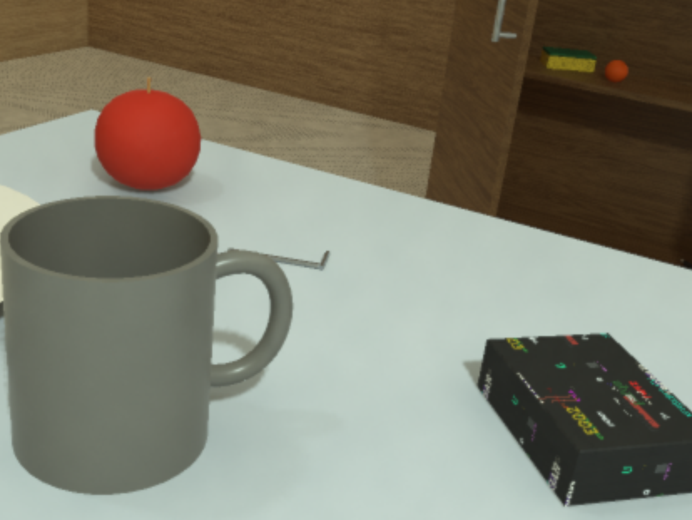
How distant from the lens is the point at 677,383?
46.2 cm

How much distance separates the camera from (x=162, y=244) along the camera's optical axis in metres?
0.37

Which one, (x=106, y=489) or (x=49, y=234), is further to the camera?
(x=49, y=234)

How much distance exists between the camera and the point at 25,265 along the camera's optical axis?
0.30 m

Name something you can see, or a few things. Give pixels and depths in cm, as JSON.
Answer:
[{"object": "box", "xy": [595, 418], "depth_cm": 37.0}, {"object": "mug", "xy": [119, 338], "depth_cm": 30.7}]

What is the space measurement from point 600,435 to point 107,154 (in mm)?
384

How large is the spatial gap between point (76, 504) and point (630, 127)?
158.2 cm

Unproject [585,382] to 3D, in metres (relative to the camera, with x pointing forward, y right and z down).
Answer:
(0.397, 0.108, 0.055)

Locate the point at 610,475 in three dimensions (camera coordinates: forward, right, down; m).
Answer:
(0.359, 0.108, 0.088)

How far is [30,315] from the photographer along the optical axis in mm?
308

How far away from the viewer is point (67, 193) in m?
0.61

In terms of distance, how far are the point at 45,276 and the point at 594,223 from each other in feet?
5.39

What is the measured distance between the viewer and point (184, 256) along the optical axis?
14.50 inches

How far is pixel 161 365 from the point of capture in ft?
1.05

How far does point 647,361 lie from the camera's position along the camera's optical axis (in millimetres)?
479

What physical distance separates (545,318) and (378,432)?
16.3 centimetres
